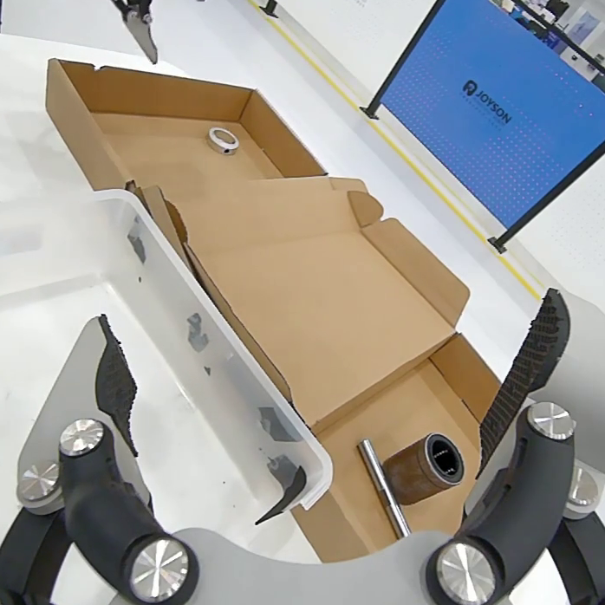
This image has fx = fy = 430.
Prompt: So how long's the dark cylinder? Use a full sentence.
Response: At full length, the dark cylinder measures close to 7.5 cm.

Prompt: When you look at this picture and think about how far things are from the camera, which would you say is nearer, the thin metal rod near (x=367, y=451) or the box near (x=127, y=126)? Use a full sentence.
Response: Between the thin metal rod near (x=367, y=451) and the box near (x=127, y=126), the one closer to the camera is the thin metal rod.

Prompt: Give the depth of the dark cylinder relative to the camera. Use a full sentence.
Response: The dark cylinder has a depth from the camera of 38.3 cm.

